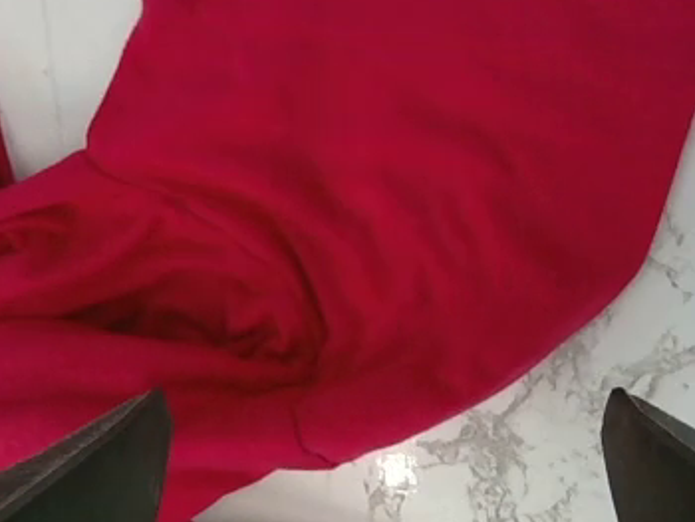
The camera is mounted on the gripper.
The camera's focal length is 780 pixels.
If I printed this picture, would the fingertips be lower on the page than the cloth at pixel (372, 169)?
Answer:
Yes.
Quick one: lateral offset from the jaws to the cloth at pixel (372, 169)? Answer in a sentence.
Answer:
I'd say 0.004 m left.
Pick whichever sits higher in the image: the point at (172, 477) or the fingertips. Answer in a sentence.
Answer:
In the image, the fingertips appear higher than the point at (172, 477).
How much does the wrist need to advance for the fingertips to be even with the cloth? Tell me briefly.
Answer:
Around 0.100 m forward.
